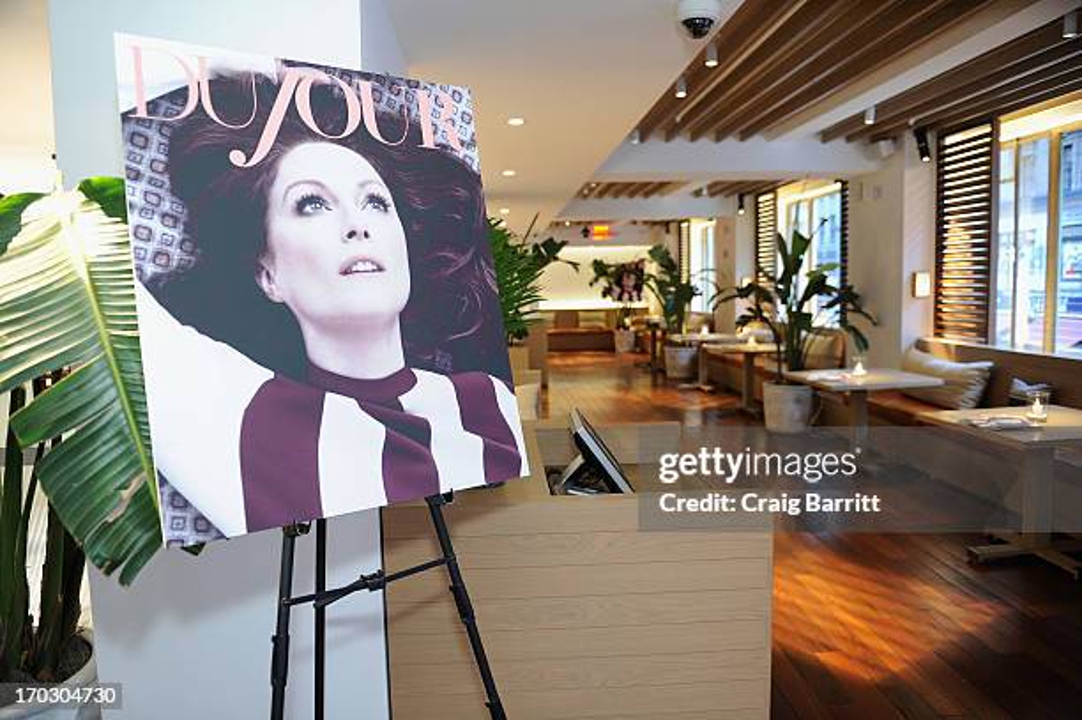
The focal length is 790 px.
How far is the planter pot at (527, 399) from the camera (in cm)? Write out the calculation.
Endpoints: (527, 383), (527, 420)
True size ≈ 22.1 cm
Size in the image = 420 - 383 = 37 px
Distance from the camera = focal length · true size / size in the image = 790 · 22.1 / 37 = 471.9 cm
